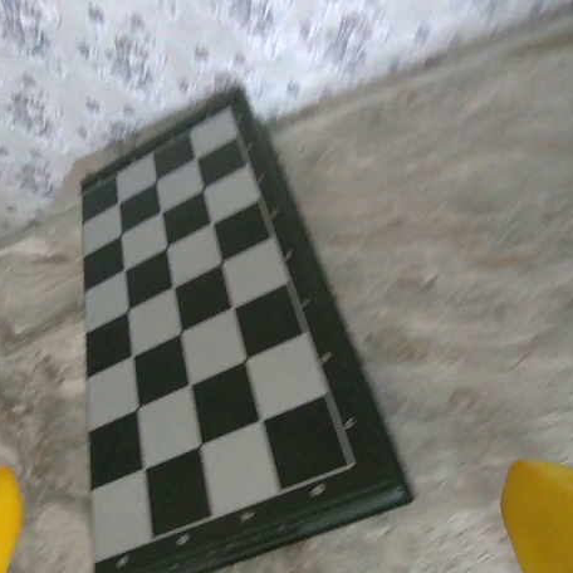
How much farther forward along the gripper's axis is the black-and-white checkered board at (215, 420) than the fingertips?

about 0.160 meters

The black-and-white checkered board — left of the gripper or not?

yes

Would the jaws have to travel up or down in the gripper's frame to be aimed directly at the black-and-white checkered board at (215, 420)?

down

